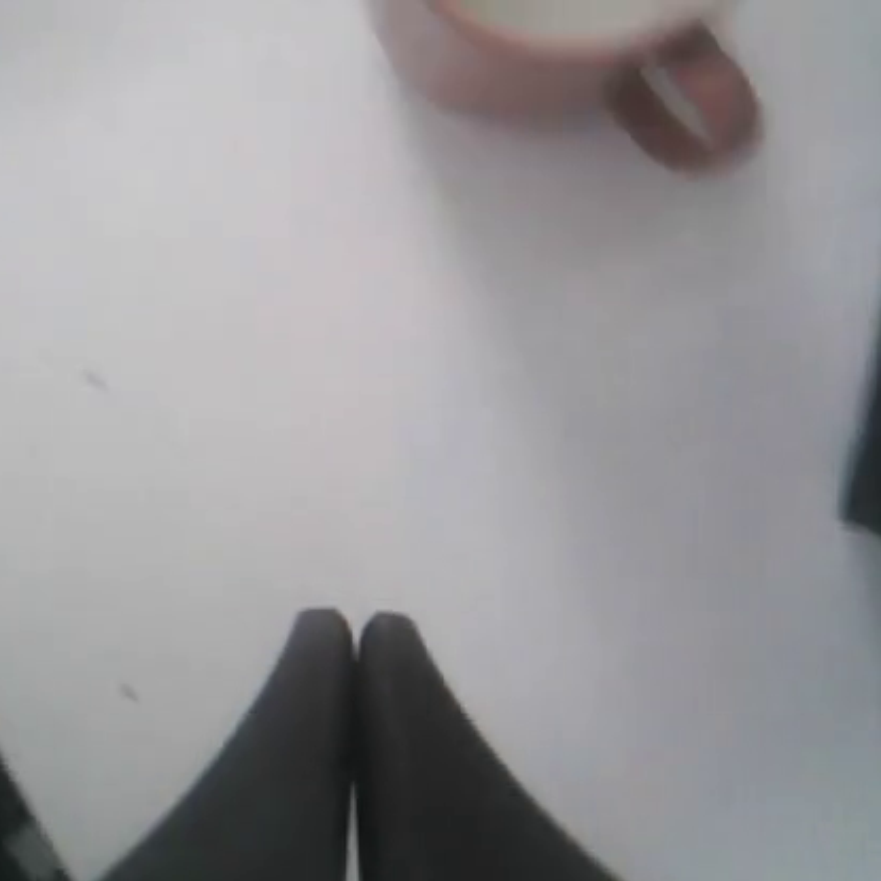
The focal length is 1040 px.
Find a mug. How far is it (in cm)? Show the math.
Position in the image: (667, 111)
Opposite edges: (415, 84), (750, 84)
Span in the image = 750 - 415 = 335 px
Physical span ≈ 9.4 cm
Distance from the camera = focal length × physical span / span in the image = 1040 × 9.4 / 335 = 29.2 cm
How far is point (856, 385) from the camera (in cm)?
31.3
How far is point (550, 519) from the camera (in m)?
0.319
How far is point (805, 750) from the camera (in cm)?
32.5
